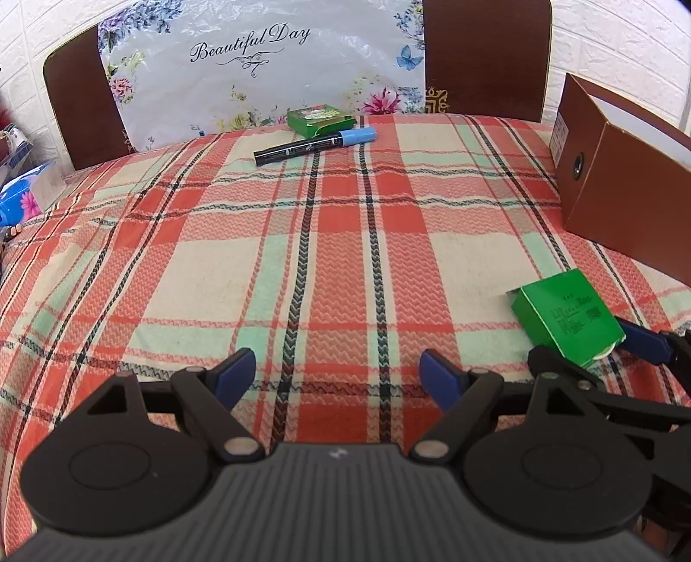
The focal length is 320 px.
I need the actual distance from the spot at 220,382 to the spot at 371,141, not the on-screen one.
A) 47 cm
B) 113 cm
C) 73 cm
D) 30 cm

D

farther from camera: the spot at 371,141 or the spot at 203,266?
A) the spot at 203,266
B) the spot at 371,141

B

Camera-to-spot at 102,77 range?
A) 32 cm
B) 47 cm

A

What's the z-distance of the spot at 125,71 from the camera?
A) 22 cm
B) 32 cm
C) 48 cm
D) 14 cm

B

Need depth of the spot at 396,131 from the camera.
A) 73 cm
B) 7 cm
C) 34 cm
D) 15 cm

C

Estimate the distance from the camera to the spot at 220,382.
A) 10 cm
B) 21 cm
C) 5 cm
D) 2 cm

A

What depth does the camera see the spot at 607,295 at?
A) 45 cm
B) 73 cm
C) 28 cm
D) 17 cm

D

